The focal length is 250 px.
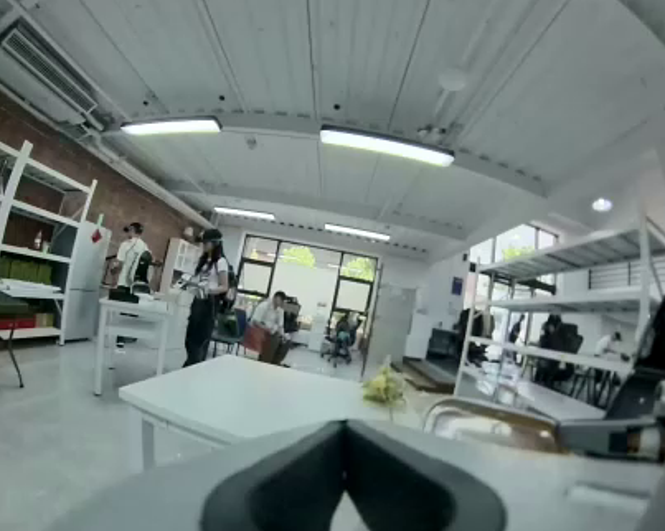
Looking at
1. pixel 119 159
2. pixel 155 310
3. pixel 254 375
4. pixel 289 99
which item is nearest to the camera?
pixel 254 375

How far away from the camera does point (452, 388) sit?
10.915 ft

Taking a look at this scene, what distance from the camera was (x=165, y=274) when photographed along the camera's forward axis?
4197mm

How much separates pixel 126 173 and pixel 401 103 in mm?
3799

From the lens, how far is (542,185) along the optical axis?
229.9 cm

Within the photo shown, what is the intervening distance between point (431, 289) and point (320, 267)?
2.30 m

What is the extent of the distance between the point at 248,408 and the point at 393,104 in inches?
95.75

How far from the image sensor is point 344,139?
2.06 meters

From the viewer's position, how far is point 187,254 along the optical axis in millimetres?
4411

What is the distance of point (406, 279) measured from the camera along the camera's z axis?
494.0 cm

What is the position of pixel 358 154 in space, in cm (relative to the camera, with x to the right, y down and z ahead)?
(30.3, -130.0, 282.4)

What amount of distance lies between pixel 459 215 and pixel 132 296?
4249 millimetres

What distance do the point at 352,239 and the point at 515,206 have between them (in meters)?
2.91

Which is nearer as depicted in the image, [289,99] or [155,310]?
[155,310]

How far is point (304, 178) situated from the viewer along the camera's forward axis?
11.965ft

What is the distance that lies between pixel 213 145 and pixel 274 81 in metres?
1.52

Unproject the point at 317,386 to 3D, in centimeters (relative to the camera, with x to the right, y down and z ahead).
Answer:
(-5.5, 44.7, 84.8)

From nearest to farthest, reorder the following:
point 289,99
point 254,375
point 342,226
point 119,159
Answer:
point 254,375, point 289,99, point 119,159, point 342,226

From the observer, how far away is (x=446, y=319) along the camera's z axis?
477.6 cm

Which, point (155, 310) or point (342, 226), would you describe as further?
point (342, 226)

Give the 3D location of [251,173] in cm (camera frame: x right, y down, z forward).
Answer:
(-123.1, -143.2, 370.3)

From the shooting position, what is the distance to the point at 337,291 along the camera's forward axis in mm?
4813
